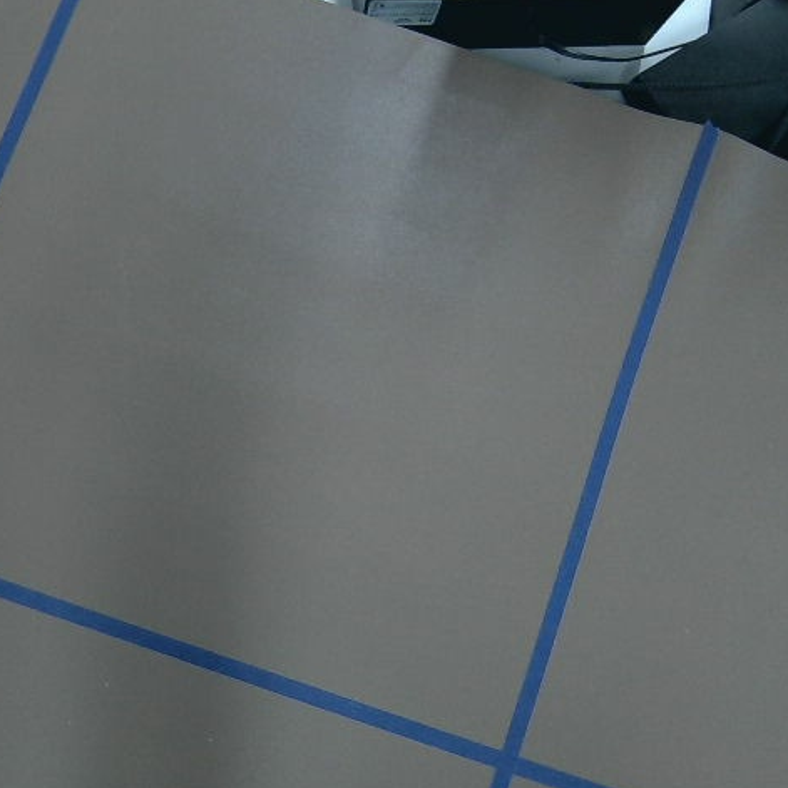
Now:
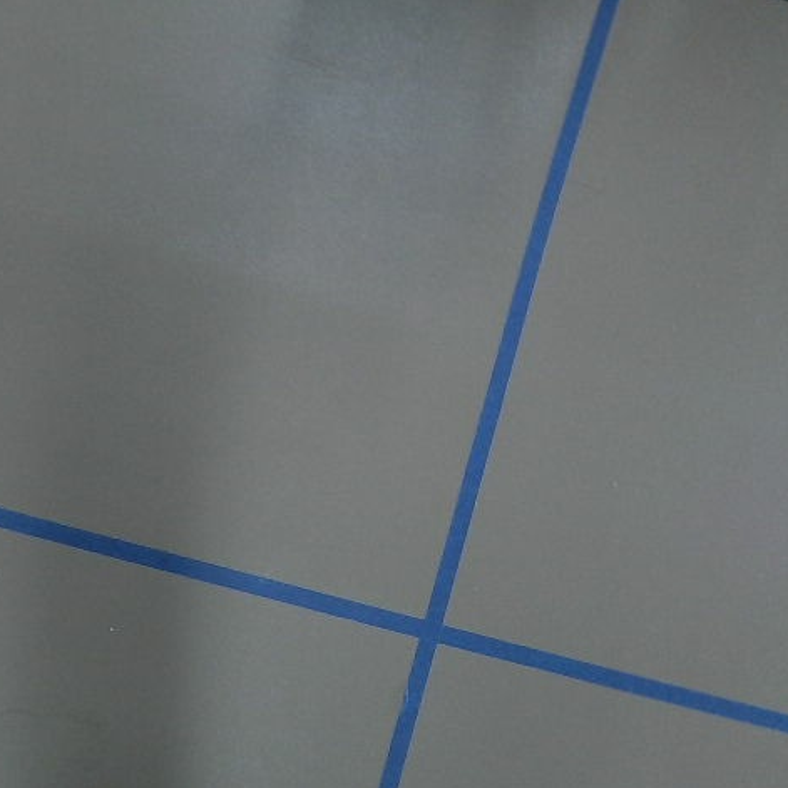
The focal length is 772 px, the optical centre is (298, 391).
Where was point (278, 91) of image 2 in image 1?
[388, 250]
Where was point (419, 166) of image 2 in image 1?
[513, 324]
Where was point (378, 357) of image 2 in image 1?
[469, 498]
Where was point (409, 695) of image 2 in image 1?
out of view
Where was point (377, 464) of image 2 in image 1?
[463, 599]
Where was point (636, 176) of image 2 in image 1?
[713, 342]
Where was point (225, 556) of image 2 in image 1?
[318, 679]
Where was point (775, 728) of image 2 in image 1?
out of view
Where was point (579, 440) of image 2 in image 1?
[653, 587]
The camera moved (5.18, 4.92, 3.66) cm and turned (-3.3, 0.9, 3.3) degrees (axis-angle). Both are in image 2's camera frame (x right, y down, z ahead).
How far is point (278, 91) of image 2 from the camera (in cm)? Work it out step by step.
In image 1: (388, 250)
Lens distortion: small
With the camera's turn undone = (388, 250) rotated by (3.3, -0.9, -3.3) degrees = (367, 199)
Disparity in y = 199 − 91 = 108 px
Pixels from centre = 199 − 391 = -192 px
Depth = (focal length × move down − pixels from centre × move ahead) ÷ disparity = (772 × 4.92 − (-192) × 3.66) ÷ 108 = (3798.24 − (-702.72)) ÷ 108 = 4500.96 ÷ 108 = 41.7 cm
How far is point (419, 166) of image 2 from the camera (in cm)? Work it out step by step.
In image 1: (513, 324)
Lens distortion: small
With the camera's turn undone = (513, 324) rotated by (3.3, -0.9, -3.3) degrees = (496, 267)
Disparity in y = 267 − 166 = 101 px
Pixels from centre = 267 − 391 = -124 px
Depth = (focal length × move down − pixels from centre × move ahead) ÷ disparity = (772 × 4.92 − (-124) × 3.66) ÷ 101 = (3798.24 − (-453.84)) ÷ 101 = 4252.08 ÷ 101 = 42.1 cm
